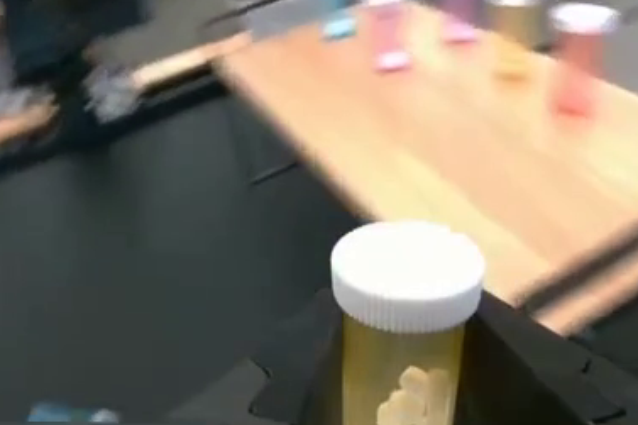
1. Suppose the pink bottle at (584, 22) is dragged straight away from the white cap at (407, 264). Which way does it move in the camera's view, right or left?
A) right B) left
A)
2. From the camera's perspective, is 'to the left of the pink bottle at (584, 22)' a wrong description of where the white cap at (407, 264) is?
A) yes B) no
B)
